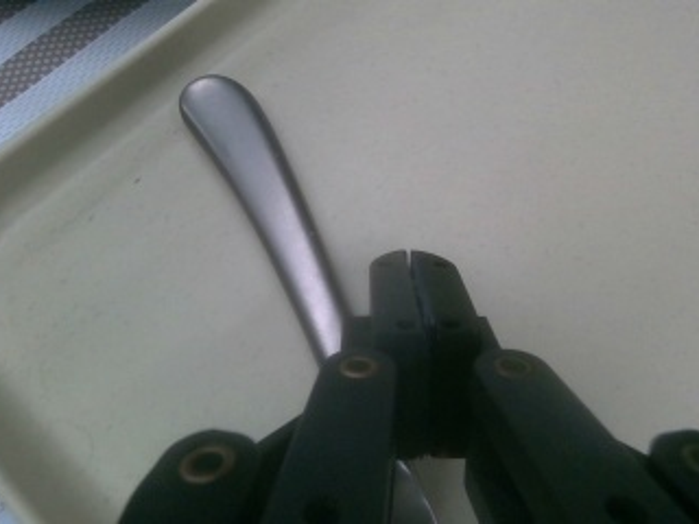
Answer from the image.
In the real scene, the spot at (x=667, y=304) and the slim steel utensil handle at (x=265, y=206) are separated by 106 mm, point to point.
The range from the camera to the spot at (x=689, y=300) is 120 mm.
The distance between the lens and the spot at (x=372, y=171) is 124 mm.
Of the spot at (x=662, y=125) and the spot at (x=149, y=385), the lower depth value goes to the spot at (x=149, y=385).
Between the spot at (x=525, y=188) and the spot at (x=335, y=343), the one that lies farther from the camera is the spot at (x=525, y=188).
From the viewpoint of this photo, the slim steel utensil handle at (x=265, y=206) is 118 mm away.
